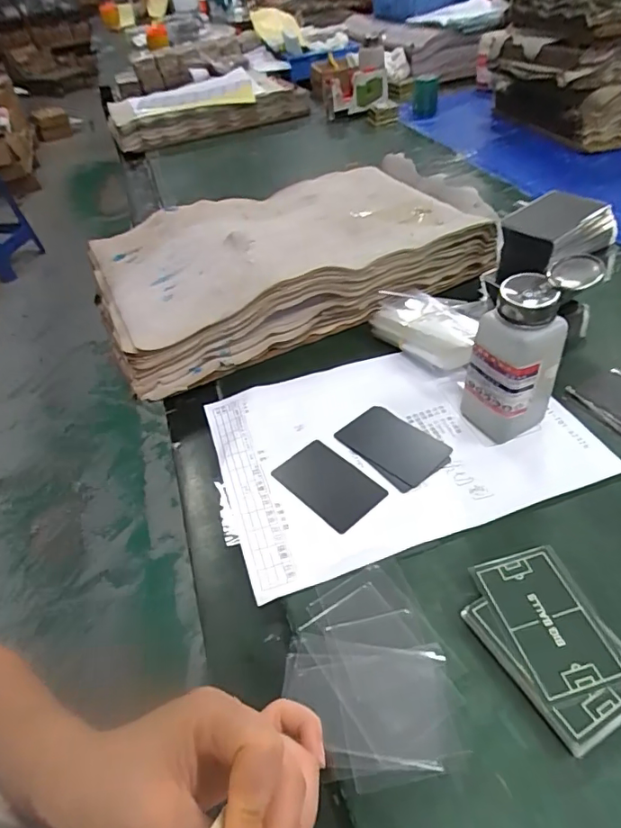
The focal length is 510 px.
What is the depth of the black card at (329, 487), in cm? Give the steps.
Edges: (294, 454), (365, 515)
True span ≈ 7.6 cm
Span in the image = √((365 − 294)² + (515 − 454)²) = 94 px
Depth = focal length × true span ÷ span in the image = 510 × 7.6 ÷ 94 = 41.2 cm
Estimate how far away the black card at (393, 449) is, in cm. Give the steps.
Edges: (359, 415), (433, 474)
True span ≈ 8.0 cm
Span in the image = √((433 − 359)² + (474 − 415)²) = 95 px
Depth = focal length × true span ÷ span in the image = 510 × 8.0 ÷ 95 = 42.9 cm
